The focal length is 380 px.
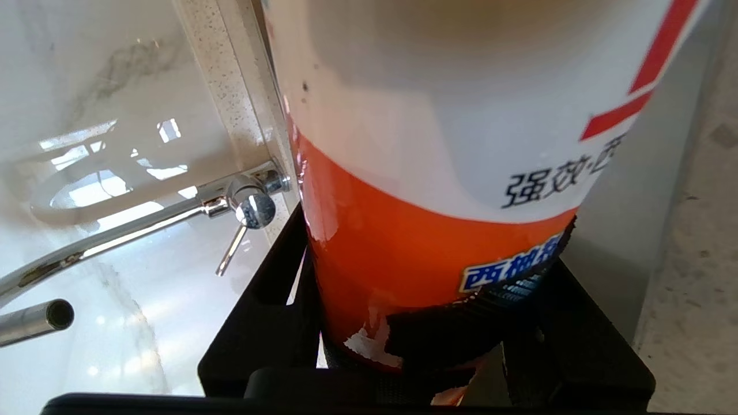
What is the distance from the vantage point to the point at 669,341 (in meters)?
0.12

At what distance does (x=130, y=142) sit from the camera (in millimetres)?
448

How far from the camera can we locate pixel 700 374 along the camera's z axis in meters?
0.12

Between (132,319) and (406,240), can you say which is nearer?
(406,240)

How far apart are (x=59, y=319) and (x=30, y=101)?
264mm

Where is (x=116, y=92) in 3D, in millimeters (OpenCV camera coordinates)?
(-289, -136, 422)

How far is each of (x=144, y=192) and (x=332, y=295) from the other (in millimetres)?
486

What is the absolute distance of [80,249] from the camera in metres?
0.41

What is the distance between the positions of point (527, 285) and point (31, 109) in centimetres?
51.8

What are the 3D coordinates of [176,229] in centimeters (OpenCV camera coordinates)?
(-27.1, 2.4, 52.0)

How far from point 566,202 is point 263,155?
20.03 inches

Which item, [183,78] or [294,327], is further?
[183,78]

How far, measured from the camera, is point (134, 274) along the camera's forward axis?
51.9cm

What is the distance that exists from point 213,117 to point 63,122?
15.6 centimetres

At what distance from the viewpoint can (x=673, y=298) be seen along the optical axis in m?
0.12

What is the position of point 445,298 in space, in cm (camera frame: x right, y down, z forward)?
(1.4, 1.7, 7.2)

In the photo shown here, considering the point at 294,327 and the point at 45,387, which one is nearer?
the point at 294,327

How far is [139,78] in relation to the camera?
426 mm

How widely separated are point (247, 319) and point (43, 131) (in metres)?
0.47

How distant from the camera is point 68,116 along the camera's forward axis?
410mm

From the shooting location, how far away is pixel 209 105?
0.47 m
